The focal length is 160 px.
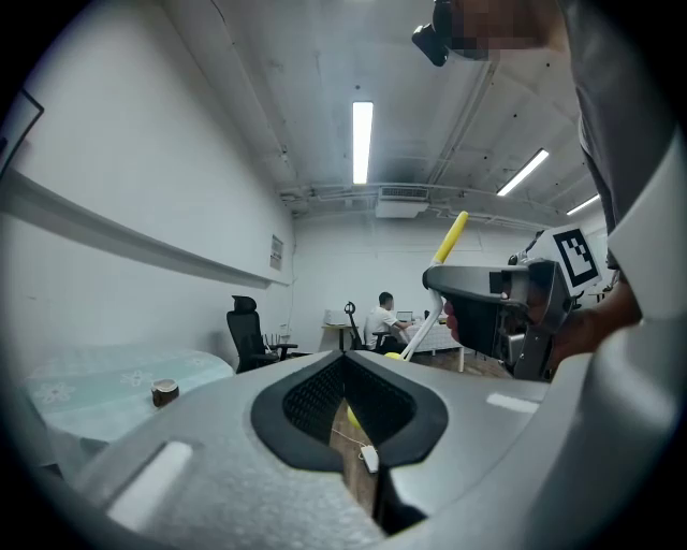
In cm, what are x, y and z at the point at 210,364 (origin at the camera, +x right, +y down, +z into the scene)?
(-75.7, 53.6, 68.6)

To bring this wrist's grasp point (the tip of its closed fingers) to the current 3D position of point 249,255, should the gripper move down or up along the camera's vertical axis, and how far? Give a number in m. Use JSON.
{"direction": "up", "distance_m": 0.262}

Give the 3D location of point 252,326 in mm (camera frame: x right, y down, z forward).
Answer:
(-978, 596, 1550)

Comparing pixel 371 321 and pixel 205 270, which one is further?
pixel 371 321

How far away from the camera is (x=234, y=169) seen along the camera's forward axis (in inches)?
61.24

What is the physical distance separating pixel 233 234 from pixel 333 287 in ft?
6.932

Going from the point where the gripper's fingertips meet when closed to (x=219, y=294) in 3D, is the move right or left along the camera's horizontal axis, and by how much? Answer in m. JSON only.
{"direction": "left", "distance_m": 1.442}

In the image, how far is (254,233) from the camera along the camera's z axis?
212.0 centimetres

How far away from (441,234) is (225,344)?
4460 millimetres

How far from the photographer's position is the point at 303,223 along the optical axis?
368.0cm

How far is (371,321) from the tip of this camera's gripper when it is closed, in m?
2.224

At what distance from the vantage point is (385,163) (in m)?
2.568

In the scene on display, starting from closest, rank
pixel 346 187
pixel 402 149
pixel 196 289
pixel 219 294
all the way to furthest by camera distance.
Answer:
1. pixel 196 289
2. pixel 219 294
3. pixel 402 149
4. pixel 346 187

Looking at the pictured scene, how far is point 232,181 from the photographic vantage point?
1.557m

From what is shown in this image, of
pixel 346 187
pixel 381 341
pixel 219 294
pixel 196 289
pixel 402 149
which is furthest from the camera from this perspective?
pixel 346 187

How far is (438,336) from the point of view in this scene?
84.72 inches

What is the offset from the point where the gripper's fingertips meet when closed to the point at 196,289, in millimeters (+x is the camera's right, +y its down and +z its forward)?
(-1462, 134, 1158)

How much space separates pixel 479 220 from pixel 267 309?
15.979 ft

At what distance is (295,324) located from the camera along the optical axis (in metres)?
3.188

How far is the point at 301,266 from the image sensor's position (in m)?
3.458

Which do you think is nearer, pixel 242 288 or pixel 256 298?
pixel 242 288

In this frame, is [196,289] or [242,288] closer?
[196,289]

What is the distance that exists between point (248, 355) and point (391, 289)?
272.6 cm

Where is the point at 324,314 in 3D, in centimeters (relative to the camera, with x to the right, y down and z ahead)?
(-39.1, 88.2, 318.3)

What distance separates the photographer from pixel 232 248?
1.648 metres

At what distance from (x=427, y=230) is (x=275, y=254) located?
10.856 ft

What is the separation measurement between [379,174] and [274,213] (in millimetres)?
2118
